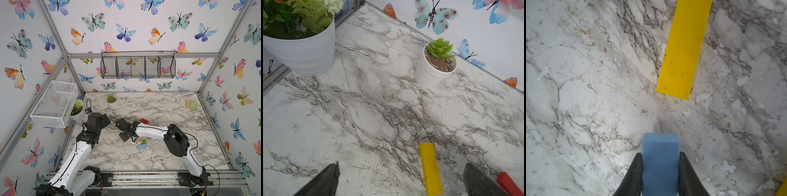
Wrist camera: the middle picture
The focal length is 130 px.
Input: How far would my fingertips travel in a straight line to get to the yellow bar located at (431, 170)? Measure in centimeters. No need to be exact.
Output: Around 21 centimeters, I'd say.
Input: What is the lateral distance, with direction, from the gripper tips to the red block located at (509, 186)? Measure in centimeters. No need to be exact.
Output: Around 26 centimeters right.
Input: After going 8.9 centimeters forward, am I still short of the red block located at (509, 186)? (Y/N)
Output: Y
